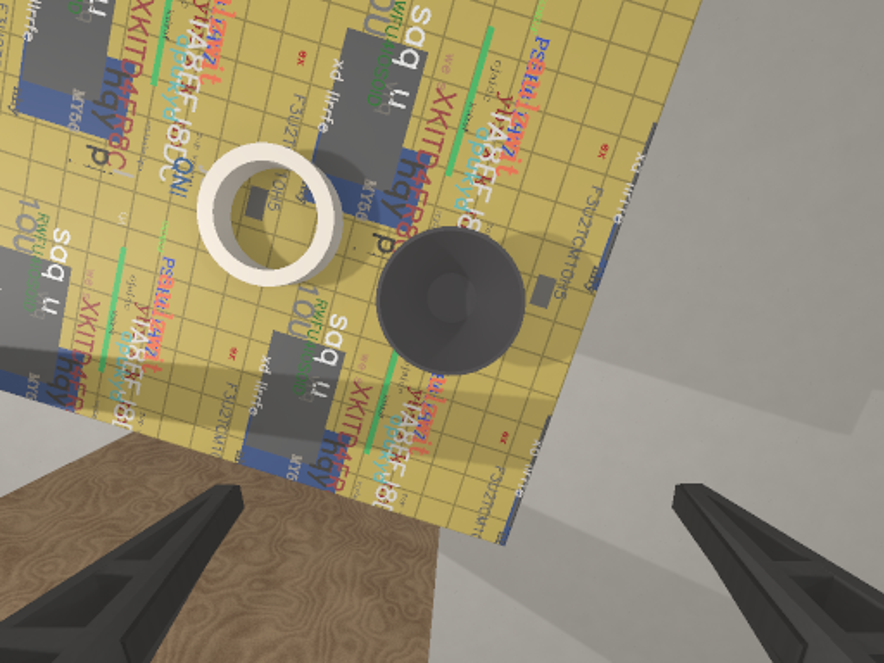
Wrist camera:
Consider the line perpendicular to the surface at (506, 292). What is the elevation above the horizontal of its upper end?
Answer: 30 degrees.
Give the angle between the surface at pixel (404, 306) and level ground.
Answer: 58 degrees.
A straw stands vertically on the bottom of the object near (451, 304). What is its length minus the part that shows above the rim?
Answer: 1.8in.
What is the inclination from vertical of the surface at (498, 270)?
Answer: 30 degrees.
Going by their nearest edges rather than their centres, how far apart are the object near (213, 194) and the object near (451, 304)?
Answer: 2.0in.
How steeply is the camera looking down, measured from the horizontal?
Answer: 81 degrees.
